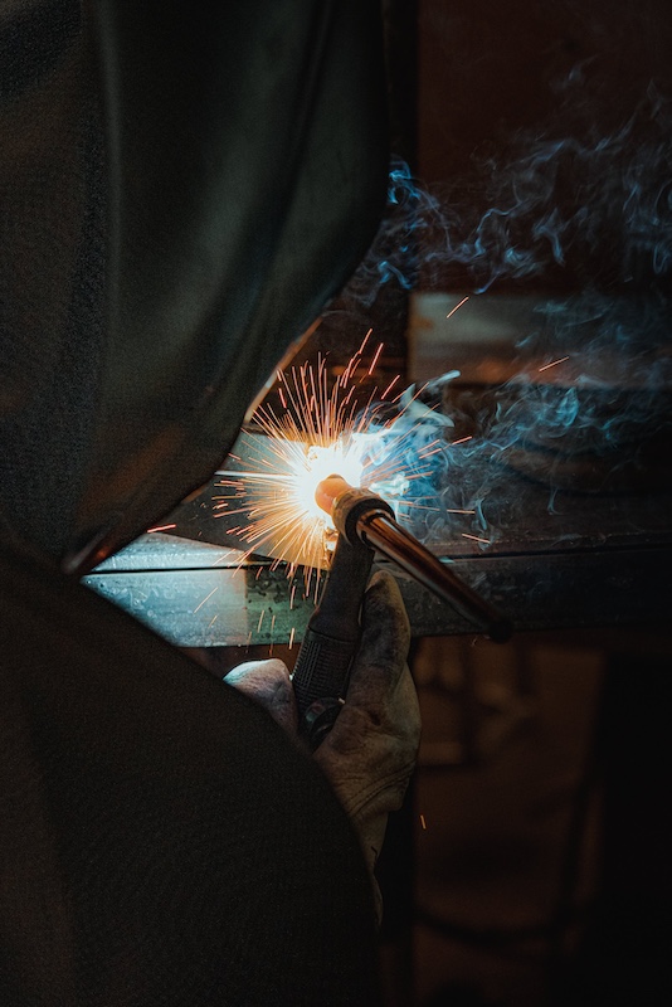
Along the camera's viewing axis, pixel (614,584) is 35.1 inches out.
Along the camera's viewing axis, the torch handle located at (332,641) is 26.5 inches out.
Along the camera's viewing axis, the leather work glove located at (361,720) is 26.5 inches out.
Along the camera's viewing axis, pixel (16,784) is 17.9 inches out.
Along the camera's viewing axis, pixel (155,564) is 33.0 inches out.
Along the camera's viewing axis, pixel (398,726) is 27.2 inches out.
